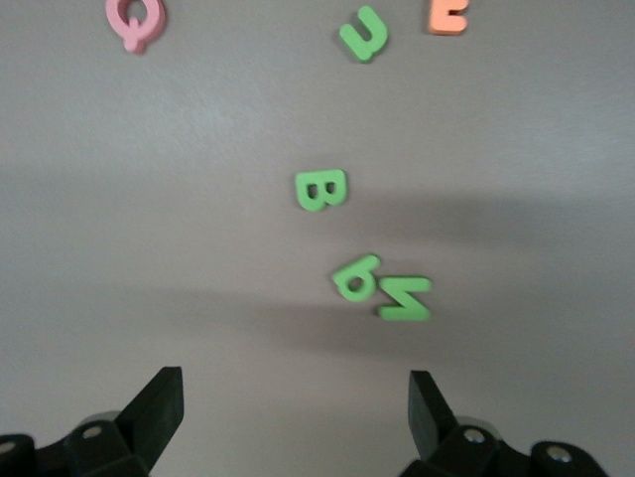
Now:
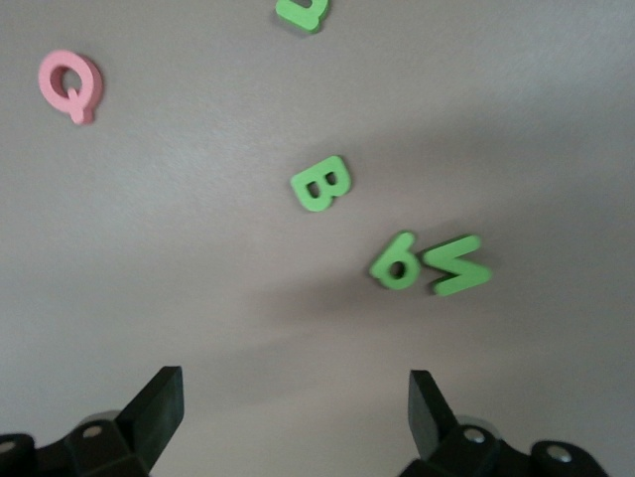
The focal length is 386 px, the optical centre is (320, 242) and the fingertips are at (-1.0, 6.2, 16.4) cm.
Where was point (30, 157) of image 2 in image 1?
[69, 61]
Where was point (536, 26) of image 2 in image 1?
[536, 133]
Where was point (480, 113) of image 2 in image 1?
[468, 183]
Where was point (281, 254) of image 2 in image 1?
[262, 235]
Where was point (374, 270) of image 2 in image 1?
[336, 277]
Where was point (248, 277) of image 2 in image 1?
[226, 243]
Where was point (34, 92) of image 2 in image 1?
[97, 6]
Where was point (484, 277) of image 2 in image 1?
[422, 316]
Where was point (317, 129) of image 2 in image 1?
[335, 142]
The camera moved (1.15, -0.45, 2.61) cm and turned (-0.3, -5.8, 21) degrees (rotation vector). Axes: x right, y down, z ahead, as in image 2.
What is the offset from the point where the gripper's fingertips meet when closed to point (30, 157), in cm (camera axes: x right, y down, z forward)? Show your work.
Match in image 1: (69, 61)
Lens distortion: small
With the camera's turn undone = (69, 61) rotated by (0.3, 5.8, -21) degrees = (76, 159)
Parallax in x = 76 - 30 = 46 px
Pixels from centre = 76 - 320 = -244 px
Depth = (focal length * move right - pixels from centre * move ahead) / parallax = (386 * 1.15 - (-244) * 2.61) / 46 = (443.9 - (-636.84)) / 46 = 1080.74 / 46 = 23.5 cm
Right of the camera ≈ -17.9 cm
Down from the camera ≈ -5.2 cm
From the fingertips = (right, down, depth) - fingertips = (-17.9, -5.2, 23.5) - (-1.0, 6.2, 16.4) = (-16.9, -11.4, 7.1) cm
Would the fingertips close on that exact spot? no
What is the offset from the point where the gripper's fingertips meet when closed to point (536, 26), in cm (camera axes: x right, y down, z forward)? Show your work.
Match in image 1: (536, 133)
Lens distortion: small
With the camera's turn undone = (536, 133) rotated by (0.3, 5.8, -21) degrees = (531, 43)
Parallax in y = 43 - 26 = 17 px
Pixels from centre = 43 - 242 = -199 px
Depth = (focal length * move down - pixels from centre * move ahead) / parallax = (386 * (-0.45) - (-199) * 2.61) / 17 = (-173.7 - (-519.39)) / 17 = 345.69 / 17 = 20.3 cm
Right of the camera ≈ 11.5 cm
Down from the camera ≈ -11.5 cm
From the fingertips = (right, down, depth) - fingertips = (11.5, -11.5, 20.3) - (-1.0, 6.2, 16.4) = (12.5, -17.7, 3.9) cm
Would the fingertips close on that exact spot? no
